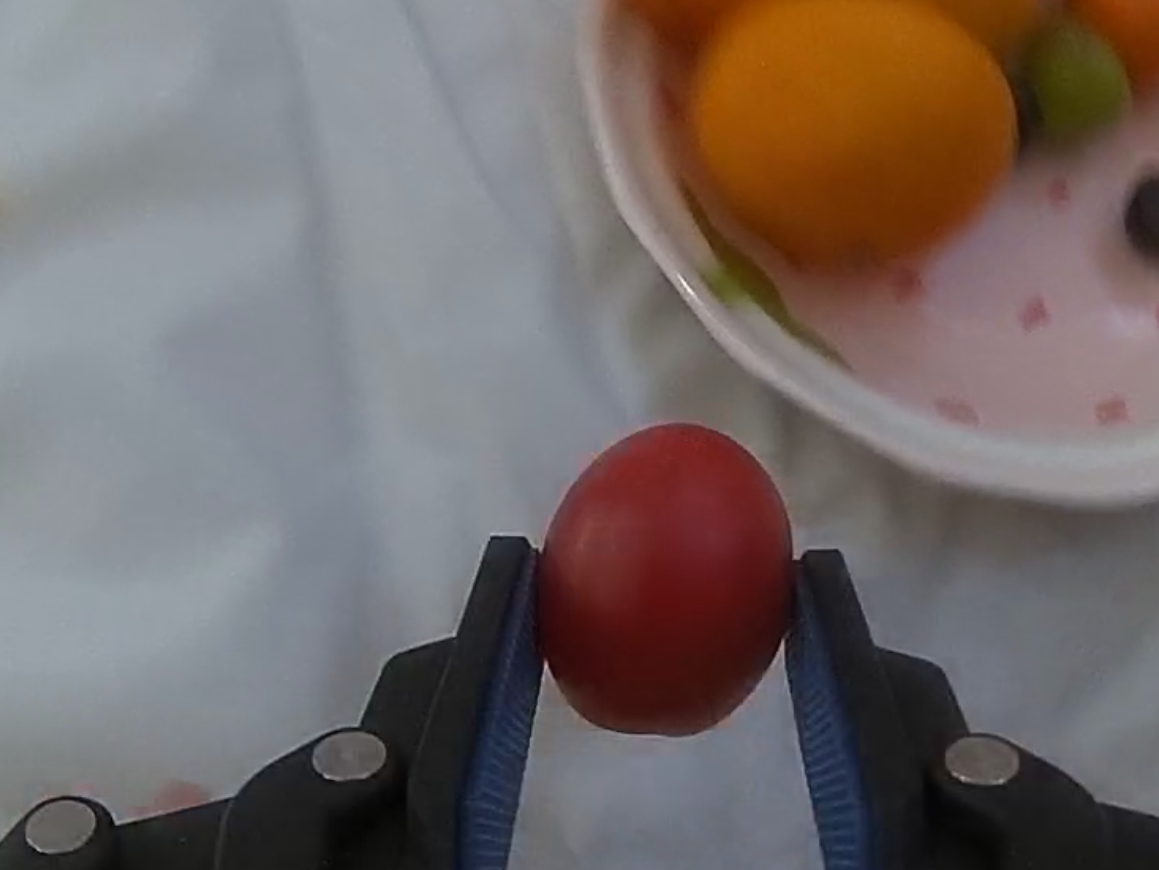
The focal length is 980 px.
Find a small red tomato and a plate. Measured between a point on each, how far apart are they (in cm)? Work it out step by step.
Small red tomato: at (668, 559), depth ~ 10.9 cm
Plate: at (1053, 366), depth ~ 20.6 cm
Difference in the image plane ~ 8.9 cm
Depth difference = 20.6 - 10.9 = 9.7 cm
Distance = sqrt(difference in the image plane**2 + depth difference**2) = sqrt(8.9**2 + 9.7**2) = 13.2 cm
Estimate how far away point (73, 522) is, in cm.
15.2
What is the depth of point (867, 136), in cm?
16.9
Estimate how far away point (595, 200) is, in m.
0.203
